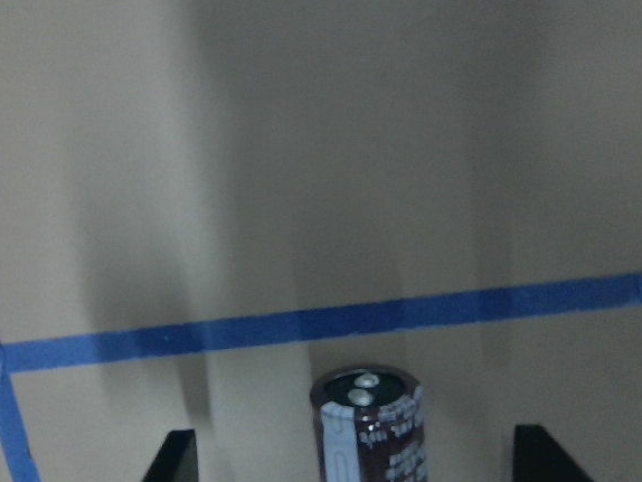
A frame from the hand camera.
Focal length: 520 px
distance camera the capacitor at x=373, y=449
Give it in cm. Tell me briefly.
The capacitor at x=373, y=449 sits 15.5 cm from the camera.

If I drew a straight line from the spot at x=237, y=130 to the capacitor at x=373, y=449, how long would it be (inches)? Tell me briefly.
Measured in 3D, the distance from the spot at x=237, y=130 to the capacitor at x=373, y=449 is 4.1 in.

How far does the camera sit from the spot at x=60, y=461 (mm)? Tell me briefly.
From the lens, the spot at x=60, y=461 is about 179 mm away.

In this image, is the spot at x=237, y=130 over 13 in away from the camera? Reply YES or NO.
NO

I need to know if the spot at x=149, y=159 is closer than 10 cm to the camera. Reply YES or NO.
NO

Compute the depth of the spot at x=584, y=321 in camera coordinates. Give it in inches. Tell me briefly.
In this image, the depth of the spot at x=584, y=321 is roughly 6.4 in.

